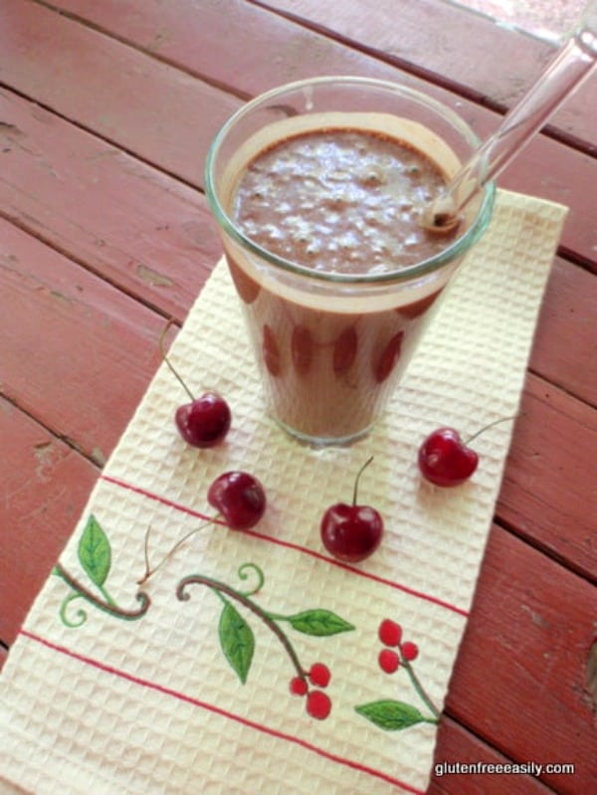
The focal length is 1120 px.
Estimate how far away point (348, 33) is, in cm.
58.3
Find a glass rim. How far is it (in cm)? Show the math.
Pixel: (335, 276)
Edge pixels: (206, 166), (491, 214)
Size in pixels = √((491 − 206)² + (214 − 166)²) = 289 px
True size ≈ 9.6 cm
Distance from the camera = focal length × true size / size in pixels = 1120 × 9.6 / 289 = 37.2 cm
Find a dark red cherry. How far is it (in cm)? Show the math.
Pixel: (351, 527)
Edge pixels: (345, 561), (367, 459)
Size in pixels = √((367 − 345)² + (561 − 459)²) = 104 px
True size ≈ 3.9 cm
Distance from the camera = focal length × true size / size in pixels = 1120 × 3.9 / 104 = 42.0 cm
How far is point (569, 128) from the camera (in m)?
0.543
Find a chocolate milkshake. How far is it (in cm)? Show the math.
Pixel: (335, 261)
Edge pixels: (323, 443), (344, 114)
Size in pixels = √((344 − 323)² + (443 − 114)²) = 330 px
True size ≈ 11.9 cm
Distance from the camera = focal length × true size / size in pixels = 1120 × 11.9 / 330 = 40.4 cm
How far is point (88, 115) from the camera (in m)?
0.552
